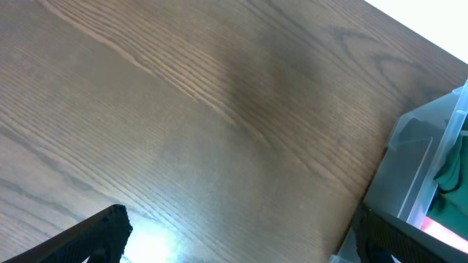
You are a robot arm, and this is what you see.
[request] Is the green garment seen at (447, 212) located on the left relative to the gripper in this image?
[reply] No
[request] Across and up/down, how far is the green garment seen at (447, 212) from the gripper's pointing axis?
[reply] Right 246 mm; down 130 mm
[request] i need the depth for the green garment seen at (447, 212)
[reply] ~271 mm
